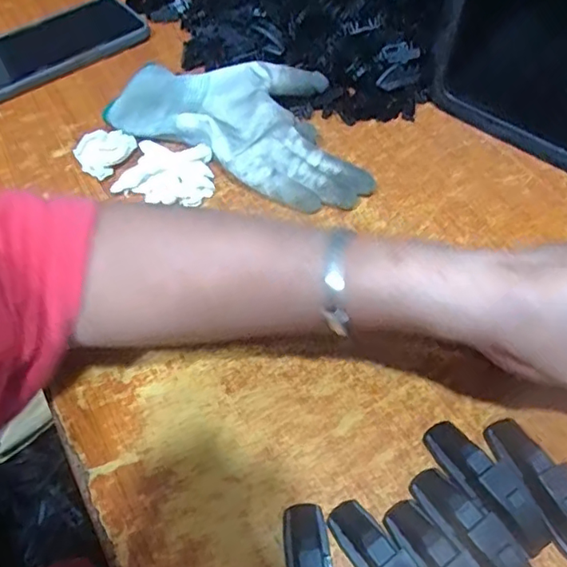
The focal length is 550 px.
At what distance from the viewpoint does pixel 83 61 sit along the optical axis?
1.669 ft

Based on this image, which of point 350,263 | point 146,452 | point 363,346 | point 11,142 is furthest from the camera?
point 11,142

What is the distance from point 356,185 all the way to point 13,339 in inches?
10.07

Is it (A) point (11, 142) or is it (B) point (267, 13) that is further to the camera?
(B) point (267, 13)

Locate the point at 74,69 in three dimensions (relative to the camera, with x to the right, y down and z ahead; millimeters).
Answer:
(-192, -196, 508)

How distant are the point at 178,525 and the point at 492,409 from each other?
186mm

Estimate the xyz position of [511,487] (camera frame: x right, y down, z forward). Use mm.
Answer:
(112, 100, 273)

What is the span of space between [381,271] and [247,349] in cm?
12.3

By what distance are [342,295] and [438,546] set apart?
125mm

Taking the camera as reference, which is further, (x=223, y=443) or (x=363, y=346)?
(x=363, y=346)

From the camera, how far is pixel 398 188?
424 mm

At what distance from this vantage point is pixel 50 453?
770 millimetres

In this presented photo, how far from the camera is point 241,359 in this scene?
1.109 feet

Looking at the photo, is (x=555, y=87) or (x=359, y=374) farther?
(x=555, y=87)

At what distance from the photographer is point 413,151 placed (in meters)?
0.45

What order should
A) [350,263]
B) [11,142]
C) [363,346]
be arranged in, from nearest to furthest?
[350,263] → [363,346] → [11,142]

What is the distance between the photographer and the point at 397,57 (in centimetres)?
47.5

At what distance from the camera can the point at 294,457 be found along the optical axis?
0.30m

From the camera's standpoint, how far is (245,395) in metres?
0.32

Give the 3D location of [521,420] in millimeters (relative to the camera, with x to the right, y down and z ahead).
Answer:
(135, 78, 315)

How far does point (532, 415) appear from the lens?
319 mm

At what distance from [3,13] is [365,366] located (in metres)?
0.53

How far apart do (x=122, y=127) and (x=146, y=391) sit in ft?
0.75
